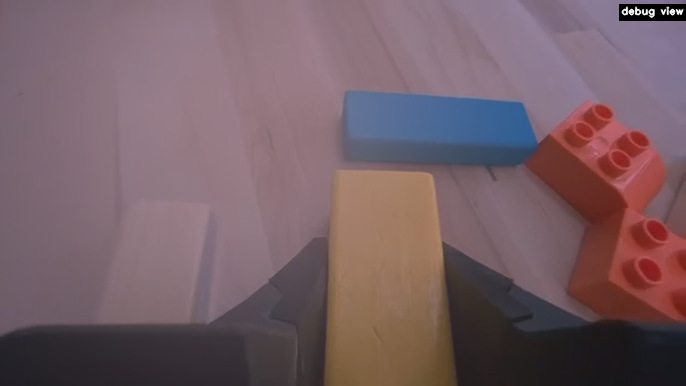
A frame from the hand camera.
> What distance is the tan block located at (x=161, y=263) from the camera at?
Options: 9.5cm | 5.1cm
9.5cm
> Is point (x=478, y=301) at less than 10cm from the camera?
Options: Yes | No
Yes
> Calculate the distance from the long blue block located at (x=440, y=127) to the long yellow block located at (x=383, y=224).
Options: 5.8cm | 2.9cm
5.8cm
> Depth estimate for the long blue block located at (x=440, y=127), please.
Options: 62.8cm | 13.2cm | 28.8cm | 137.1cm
13.2cm
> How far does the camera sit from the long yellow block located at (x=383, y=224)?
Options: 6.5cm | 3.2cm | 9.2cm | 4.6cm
9.2cm
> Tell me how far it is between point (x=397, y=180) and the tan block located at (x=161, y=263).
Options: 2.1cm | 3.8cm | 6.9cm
6.9cm
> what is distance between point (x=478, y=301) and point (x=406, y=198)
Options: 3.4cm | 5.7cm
3.4cm
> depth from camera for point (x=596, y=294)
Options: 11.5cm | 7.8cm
11.5cm
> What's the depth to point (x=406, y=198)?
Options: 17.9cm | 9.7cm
9.7cm
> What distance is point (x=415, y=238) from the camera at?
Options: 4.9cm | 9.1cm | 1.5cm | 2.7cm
9.1cm
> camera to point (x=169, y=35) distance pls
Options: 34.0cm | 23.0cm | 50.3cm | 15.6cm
15.6cm
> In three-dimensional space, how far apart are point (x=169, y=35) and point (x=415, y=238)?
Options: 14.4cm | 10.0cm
14.4cm
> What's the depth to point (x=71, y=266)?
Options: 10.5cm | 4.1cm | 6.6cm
10.5cm
